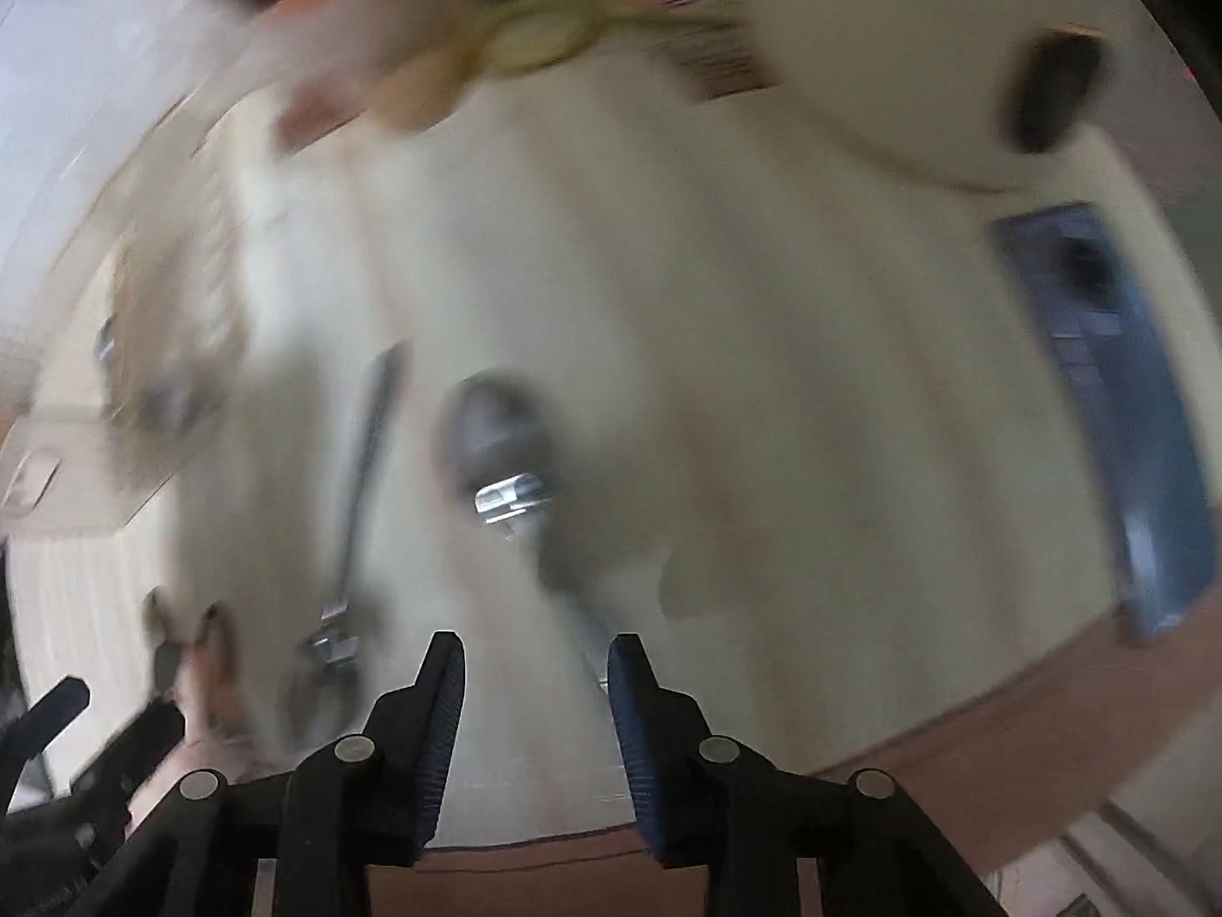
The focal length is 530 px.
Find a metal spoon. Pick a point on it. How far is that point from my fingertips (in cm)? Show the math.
Where the fingertips would meet: pixel (540, 661), depth ≈ 12.9 cm
Metal spoon: pixel (497, 452), depth ≈ 17.1 cm
Forward = object depth - fingertip depth = 17.1 - 12.9 = 4.2 cm
Right of the fingertips ≈ -1.4 cm
Down from the fingertips ≈ -5.7 cm
Distance = √(forward² + right² + down²) = √(4.2² + (-1.4)² + (-5.7)²) = 7.2 cm
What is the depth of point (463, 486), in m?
0.176
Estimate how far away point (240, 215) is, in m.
0.234
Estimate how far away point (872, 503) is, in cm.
13.1
